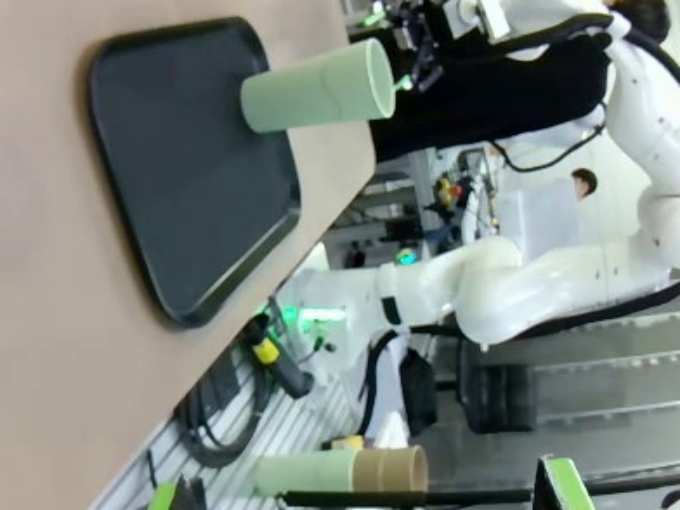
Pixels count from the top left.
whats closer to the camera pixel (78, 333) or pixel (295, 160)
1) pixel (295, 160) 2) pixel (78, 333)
2
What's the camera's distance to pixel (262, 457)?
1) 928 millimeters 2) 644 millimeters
1
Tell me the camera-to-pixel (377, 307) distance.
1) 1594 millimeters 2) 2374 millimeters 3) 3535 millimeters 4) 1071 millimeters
4
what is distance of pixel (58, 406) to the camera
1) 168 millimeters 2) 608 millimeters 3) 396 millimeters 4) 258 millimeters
3
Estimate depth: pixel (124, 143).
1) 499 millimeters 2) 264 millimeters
1
